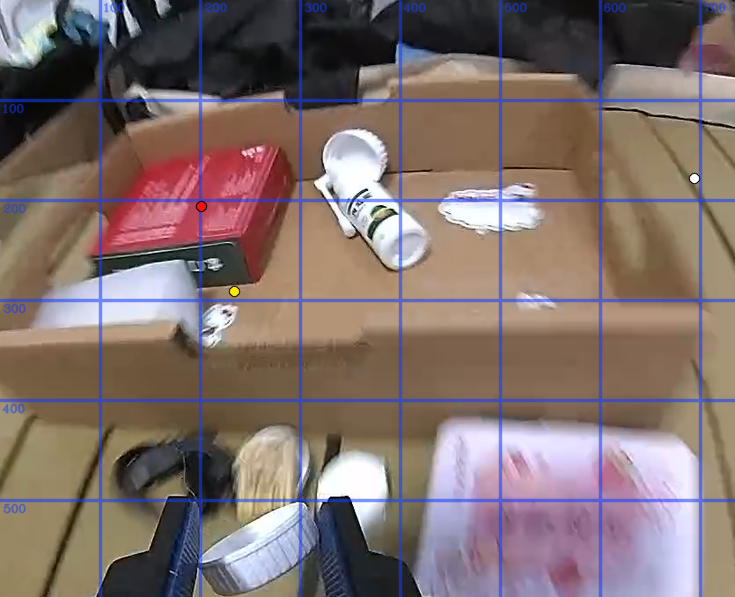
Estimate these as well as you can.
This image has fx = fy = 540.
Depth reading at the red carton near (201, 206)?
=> ~0.304 m
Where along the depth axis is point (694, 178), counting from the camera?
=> ~0.338 m
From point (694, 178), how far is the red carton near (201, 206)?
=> ~0.341 m
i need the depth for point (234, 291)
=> ~0.298 m
